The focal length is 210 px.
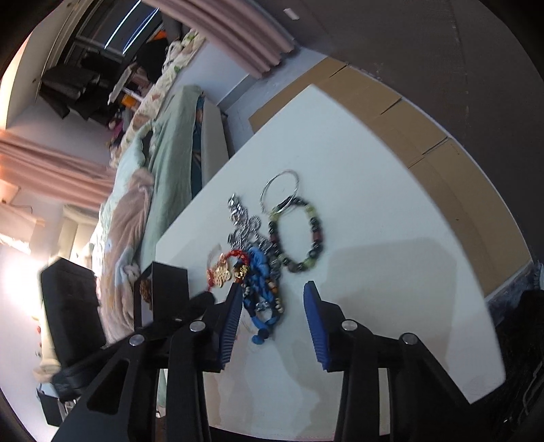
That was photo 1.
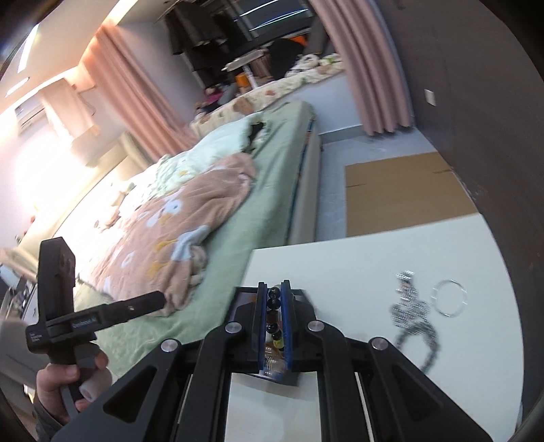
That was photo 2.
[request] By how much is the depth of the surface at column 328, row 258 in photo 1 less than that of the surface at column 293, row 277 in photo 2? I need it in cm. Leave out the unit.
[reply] 17.5
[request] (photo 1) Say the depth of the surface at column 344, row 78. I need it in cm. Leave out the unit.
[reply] 78.4
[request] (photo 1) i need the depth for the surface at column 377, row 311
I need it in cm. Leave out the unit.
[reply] 12.2
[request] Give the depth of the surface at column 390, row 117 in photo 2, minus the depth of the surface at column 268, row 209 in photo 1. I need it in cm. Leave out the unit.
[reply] 96.4
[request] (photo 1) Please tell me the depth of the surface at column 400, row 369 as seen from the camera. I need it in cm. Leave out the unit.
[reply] 5.4
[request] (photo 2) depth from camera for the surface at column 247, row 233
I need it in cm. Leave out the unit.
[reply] 48.8
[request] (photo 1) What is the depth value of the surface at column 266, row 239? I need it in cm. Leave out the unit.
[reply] 21.2
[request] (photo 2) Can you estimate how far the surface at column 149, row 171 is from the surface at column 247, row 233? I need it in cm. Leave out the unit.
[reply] 130.0
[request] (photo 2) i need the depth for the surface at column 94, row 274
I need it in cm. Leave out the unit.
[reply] 77.9
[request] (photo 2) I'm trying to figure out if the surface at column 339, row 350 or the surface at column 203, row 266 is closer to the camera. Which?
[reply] surface at column 339, row 350
